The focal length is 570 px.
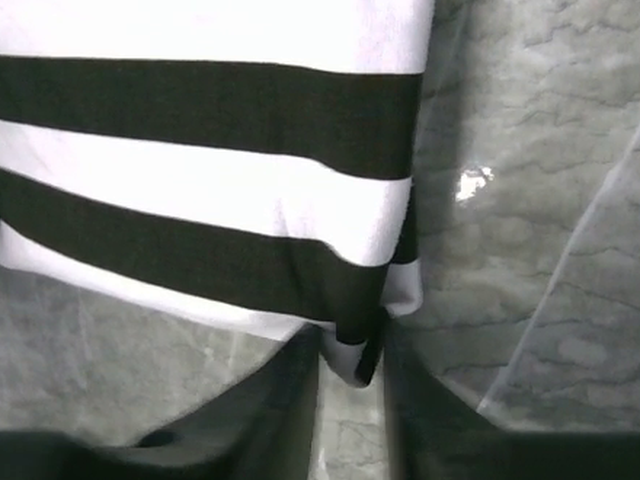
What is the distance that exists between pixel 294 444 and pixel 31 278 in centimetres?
18.8

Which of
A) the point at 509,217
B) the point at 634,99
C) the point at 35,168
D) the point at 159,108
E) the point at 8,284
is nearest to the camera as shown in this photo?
the point at 634,99

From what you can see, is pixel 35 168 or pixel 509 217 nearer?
pixel 509 217

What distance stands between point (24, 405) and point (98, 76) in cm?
22.1

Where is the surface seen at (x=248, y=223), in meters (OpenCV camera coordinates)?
(-0.018, -0.004, 0.144)

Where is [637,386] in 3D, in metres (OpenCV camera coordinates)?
(0.068, 0.031, 0.115)

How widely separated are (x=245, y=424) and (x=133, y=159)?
3.91 inches

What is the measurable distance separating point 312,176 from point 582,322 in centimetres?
6.7

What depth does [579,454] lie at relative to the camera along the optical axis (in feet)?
0.102

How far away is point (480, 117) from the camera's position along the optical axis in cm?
11.6

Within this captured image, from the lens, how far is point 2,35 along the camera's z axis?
0.173 meters

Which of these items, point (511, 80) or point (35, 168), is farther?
point (35, 168)

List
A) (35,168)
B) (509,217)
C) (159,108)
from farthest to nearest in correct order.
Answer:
(35,168) → (159,108) → (509,217)

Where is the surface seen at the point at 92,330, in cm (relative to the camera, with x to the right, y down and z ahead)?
(-9.2, 3.7, 23.8)

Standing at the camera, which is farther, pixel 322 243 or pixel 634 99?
pixel 322 243

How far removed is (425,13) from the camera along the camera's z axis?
0.334 ft

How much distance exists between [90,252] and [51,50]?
0.058m

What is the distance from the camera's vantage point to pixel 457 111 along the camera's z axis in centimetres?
11.8

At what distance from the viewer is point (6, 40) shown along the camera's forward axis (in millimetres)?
172

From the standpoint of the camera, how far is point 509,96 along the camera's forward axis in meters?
0.111

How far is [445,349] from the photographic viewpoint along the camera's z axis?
0.141 m

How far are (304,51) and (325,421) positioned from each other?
11.2 centimetres

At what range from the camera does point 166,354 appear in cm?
21.3
